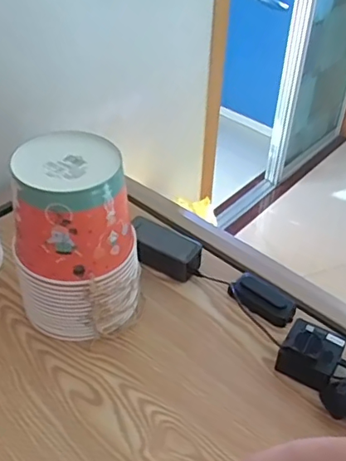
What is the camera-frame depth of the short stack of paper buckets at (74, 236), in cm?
70.9
